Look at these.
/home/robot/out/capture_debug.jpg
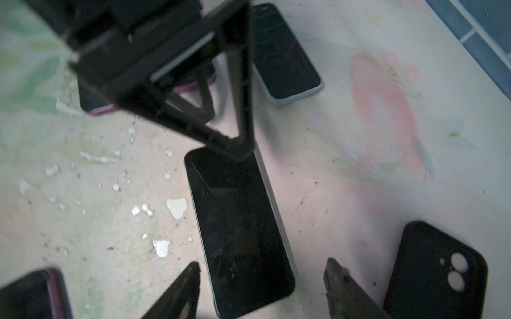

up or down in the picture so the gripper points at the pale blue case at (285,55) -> up
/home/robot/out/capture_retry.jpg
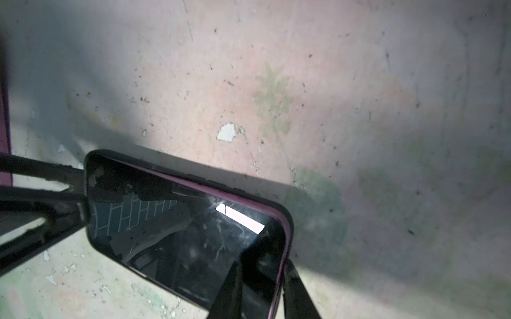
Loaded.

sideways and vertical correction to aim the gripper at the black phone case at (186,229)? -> 1.7 inches to the left, 0.2 inches up
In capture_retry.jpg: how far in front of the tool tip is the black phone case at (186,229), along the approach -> about 0.9 inches
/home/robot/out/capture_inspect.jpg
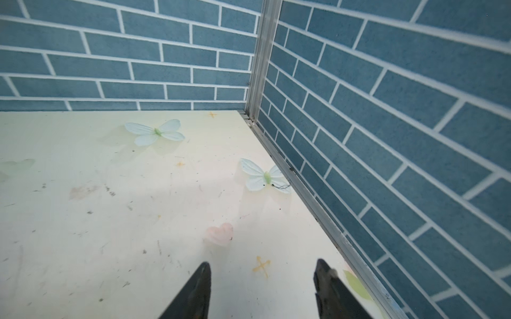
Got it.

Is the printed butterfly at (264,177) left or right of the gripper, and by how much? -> 0.5 inches to the right
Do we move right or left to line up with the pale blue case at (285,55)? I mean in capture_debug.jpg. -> right
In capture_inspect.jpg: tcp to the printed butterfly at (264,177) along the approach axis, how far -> about 9.6 inches
